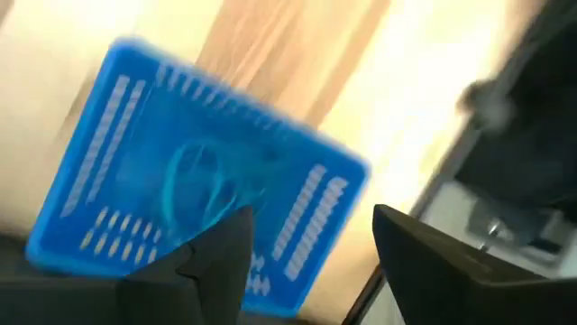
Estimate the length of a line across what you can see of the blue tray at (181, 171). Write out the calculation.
Real size ≈ 15.1 cm
Opposite edges: (68, 145), (327, 255)
Size in pixels = √((327 - 68)² + (255 - 145)²) = 281 px
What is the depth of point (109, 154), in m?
0.17
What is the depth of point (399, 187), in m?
0.28
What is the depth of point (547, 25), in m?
0.27
